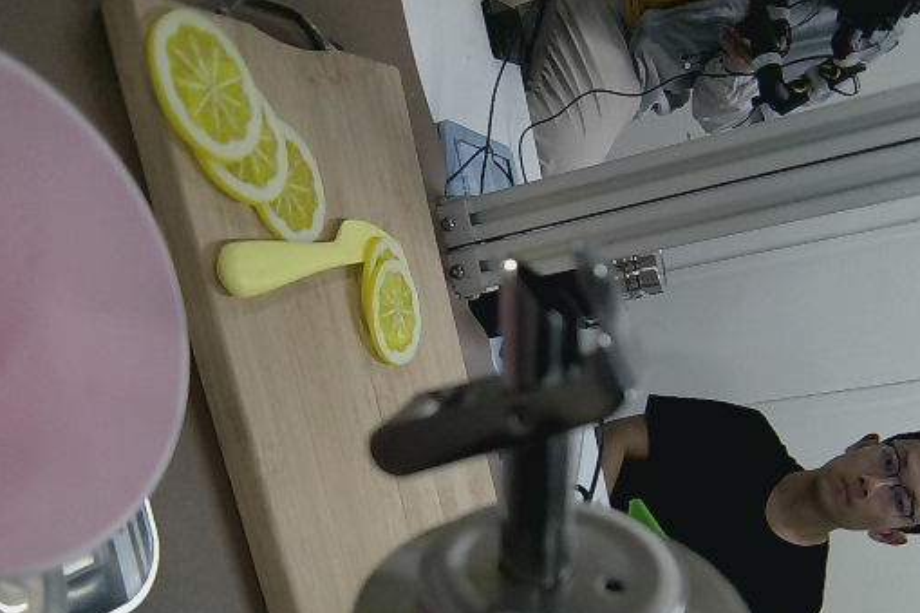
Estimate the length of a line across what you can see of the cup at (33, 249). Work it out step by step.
True size ≈ 7.7 cm
Endpoints: (33, 73), (33, 570)
Apparent size = 570 − 73 = 497 px
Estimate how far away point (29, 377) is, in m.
0.159
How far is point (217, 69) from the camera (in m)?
0.337
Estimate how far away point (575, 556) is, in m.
0.183
